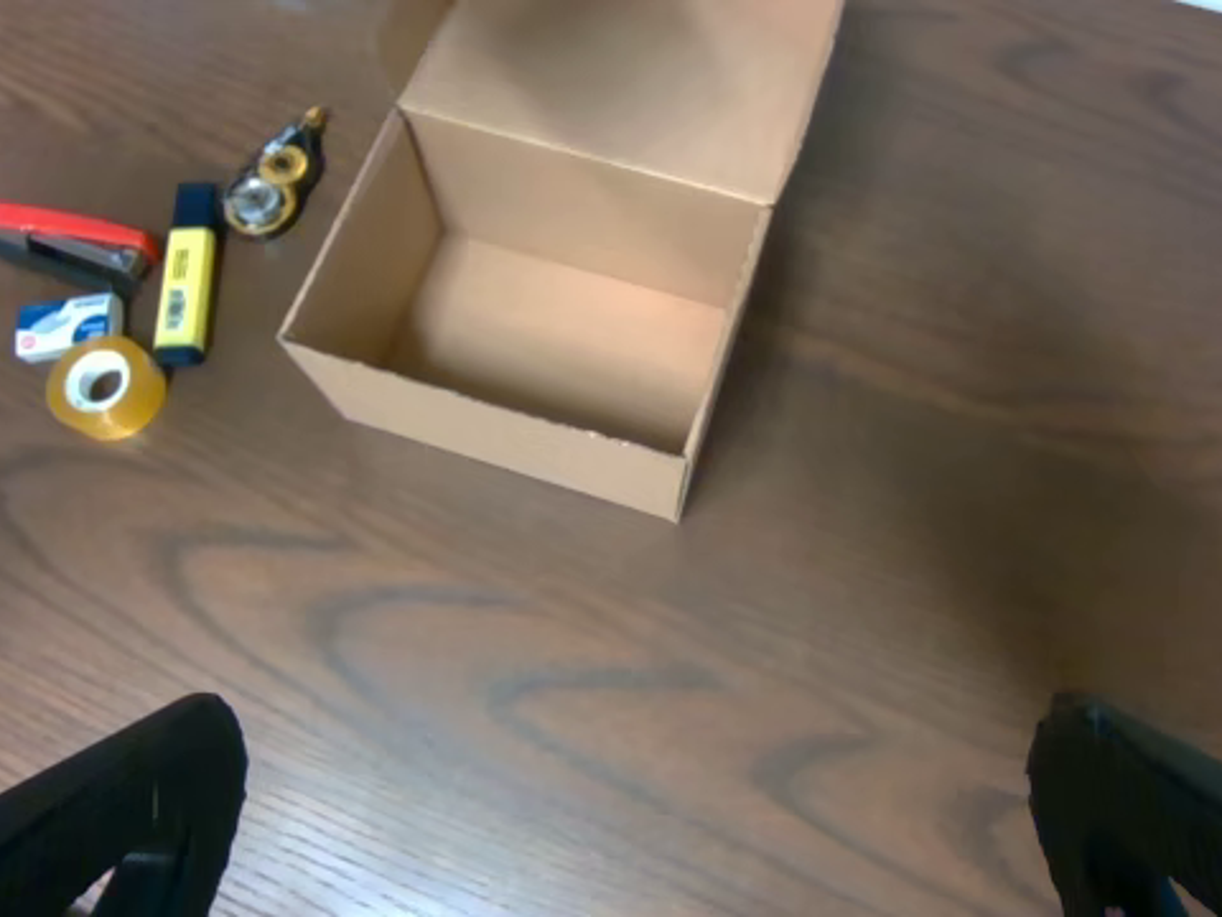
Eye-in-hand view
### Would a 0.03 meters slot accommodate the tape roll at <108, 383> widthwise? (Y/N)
N

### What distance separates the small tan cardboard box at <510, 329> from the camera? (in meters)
0.473 meters

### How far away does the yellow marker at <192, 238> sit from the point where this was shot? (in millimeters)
477 millimeters

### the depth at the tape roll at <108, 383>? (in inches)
18.0 inches

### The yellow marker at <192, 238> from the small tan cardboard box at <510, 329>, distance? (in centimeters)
19.4 centimeters

